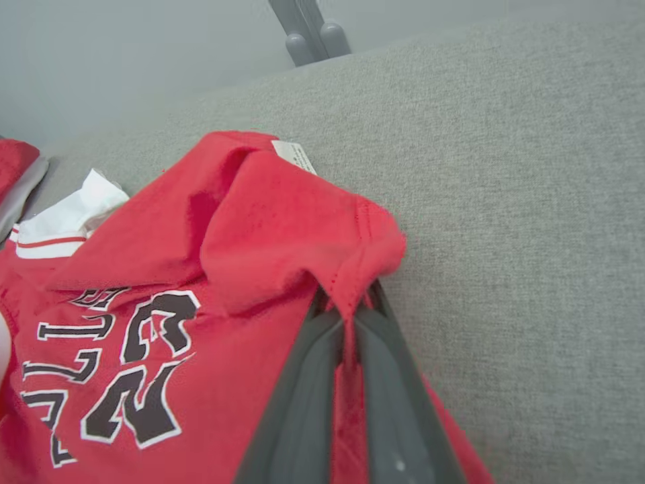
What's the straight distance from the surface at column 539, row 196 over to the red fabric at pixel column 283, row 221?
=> 12.4 centimetres.
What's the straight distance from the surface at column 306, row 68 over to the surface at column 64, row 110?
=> 84.8 centimetres.
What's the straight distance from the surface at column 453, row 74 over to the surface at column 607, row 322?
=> 17.3 centimetres.
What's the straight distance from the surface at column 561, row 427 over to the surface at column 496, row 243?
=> 7.8 centimetres.
